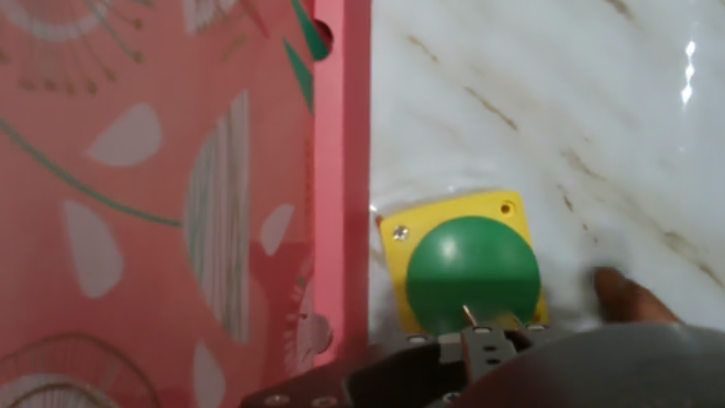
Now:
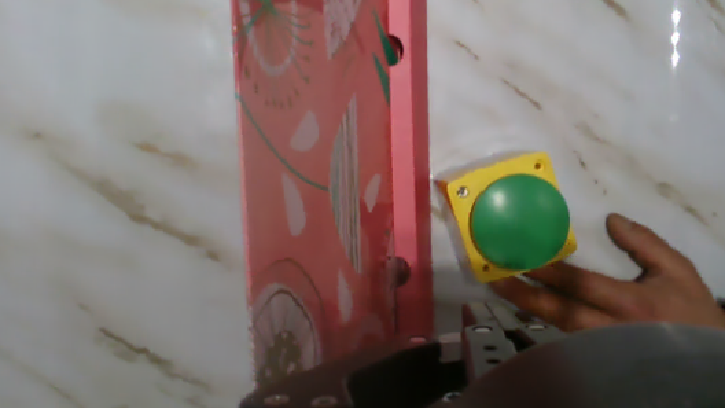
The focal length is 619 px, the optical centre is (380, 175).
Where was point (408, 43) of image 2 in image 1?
[341, 34]
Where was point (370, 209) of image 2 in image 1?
[269, 252]
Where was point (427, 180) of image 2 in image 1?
[366, 215]
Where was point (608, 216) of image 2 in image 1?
[598, 271]
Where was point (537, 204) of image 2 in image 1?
[498, 257]
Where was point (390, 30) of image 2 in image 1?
[316, 14]
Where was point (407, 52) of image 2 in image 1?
[339, 46]
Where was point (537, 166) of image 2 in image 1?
[505, 209]
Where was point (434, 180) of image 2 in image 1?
[375, 216]
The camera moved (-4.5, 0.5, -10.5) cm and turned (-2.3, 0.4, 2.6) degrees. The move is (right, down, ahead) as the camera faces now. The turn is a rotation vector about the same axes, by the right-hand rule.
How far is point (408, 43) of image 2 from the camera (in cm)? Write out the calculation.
Match in image 1: (341, 34)
Lens distortion: small
Without the rotation = (341, 34) rotated by (2.3, -0.4, -2.6) degrees = (329, 10)
Shift in x = 329 - 408 = -79 px
Pixels from centre = 329 - 380 = -51 px
Depth = (focal length · move right - pixels from centre · move ahead) / shift = (619 · (-4.5) - (-51) · (-10.5)) / (-79) = (-2785.5 - 535.5) / (-79) = -3321 / (-79) = 42.0 cm
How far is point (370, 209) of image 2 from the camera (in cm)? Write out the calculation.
Match in image 1: (269, 252)
Lens distortion: small
Without the rotation = (269, 252) rotated by (2.3, -0.4, -2.6) degrees = (268, 232)
Shift in x = 268 - 370 = -102 px
Pixels from centre = 268 - 380 = -112 px
Depth = (focal length · move right - pixels from centre · move ahead) / shift = (619 · (-4.5) - (-112) · (-10.5)) / (-102) = (-2785.5 - 1176) / (-102) = -3961.5 / (-102) = 38.8 cm
